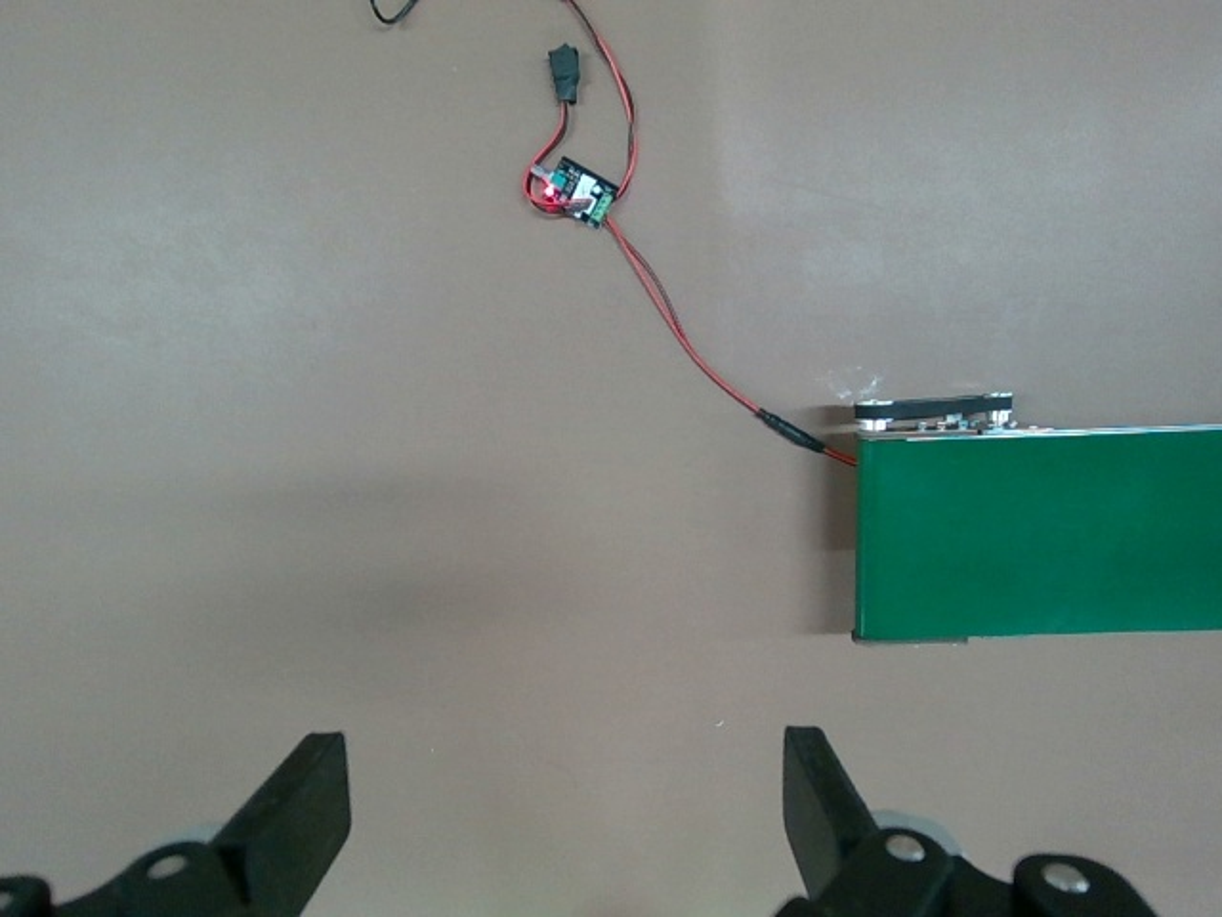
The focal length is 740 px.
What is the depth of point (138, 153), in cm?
56.7
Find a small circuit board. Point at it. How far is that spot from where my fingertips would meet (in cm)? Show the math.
Where the fingertips would meet: at (570, 746), depth ≈ 16.4 cm
Small circuit board: at (575, 182), depth ≈ 55.1 cm
Ahead = object depth − fingertip depth = 55.1 − 16.4 = 38.7 cm
Right of the fingertips ≈ -2.0 cm
Down from the fingertips ≈ -27.5 cm
Distance = √(ahead² + right² + down²) = √(38.7² + (-2.0)² + (-27.5)²) = 47.5 cm
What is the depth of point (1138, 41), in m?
0.530
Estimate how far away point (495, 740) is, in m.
0.643
